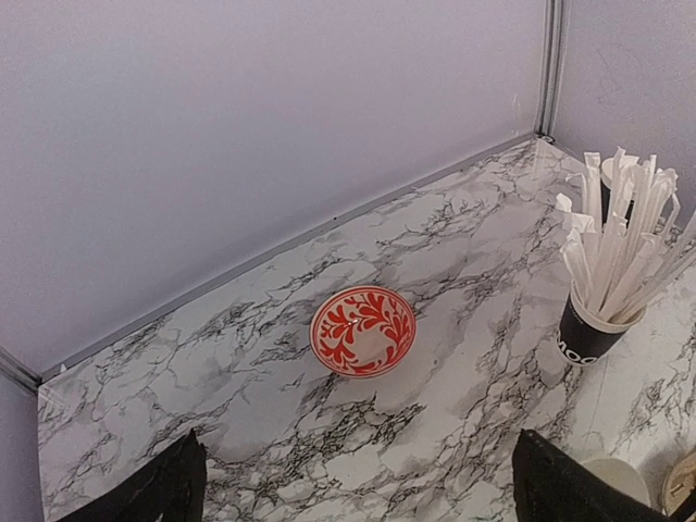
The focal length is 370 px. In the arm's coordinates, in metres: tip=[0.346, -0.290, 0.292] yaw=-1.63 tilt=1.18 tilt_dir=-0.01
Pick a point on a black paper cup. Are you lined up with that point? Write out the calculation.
Black paper cup: at (585, 337)
Spot straight below the gripper: (396, 519)
Gap right in the picture ≈ 0.208 m
Gap up in the picture ≈ 0.142 m
Picture right, in the arm's axes = (cos(yaw), sin(yaw)) = (cos(-1.63), sin(-1.63)) = (-0.059, -0.998)
Picture up, in the arm's axes = (-sin(yaw), cos(yaw)) = (0.998, -0.059)
Move = gap right × picture right + gap up × picture up = 0.208 × (-0.059, -0.998) + 0.142 × (0.998, -0.059) = (0.129, -0.216) m
New position = tip + move = (0.346, -0.290) + (0.129, -0.216) = (0.475, -0.506) m
Distance to move = √(0.129² + (-0.216)²) = 0.252 m
Lined up (within 0.02 m)? 0.252 ≥ 0.02, so no
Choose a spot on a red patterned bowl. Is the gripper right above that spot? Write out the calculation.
Red patterned bowl: at (363, 328)
Spot straight below the gripper: (396, 519)
Gap right in the picture ≈ -0.027 m
Gap up in the picture ≈ 0.220 m
Picture right, in the arm's axes = (cos(yaw), sin(yaw)) = (cos(-1.63), sin(-1.63)) = (-0.059, -0.998)
Picture up, in the arm's axes = (-sin(yaw), cos(yaw)) = (0.998, -0.059)
Move = gap right × picture right + gap up × picture up = -0.027 × (-0.059, -0.998) + 0.220 × (0.998, -0.059) = (0.221, 0.014) m
New position = tip + move = (0.346, -0.290) + (0.221, 0.014) = (0.567, -0.276) m
Distance to move = √(0.221² + 0.014²) = 0.221 m
Lined up (within 0.02 m)? 0.221 ≥ 0.02, so no
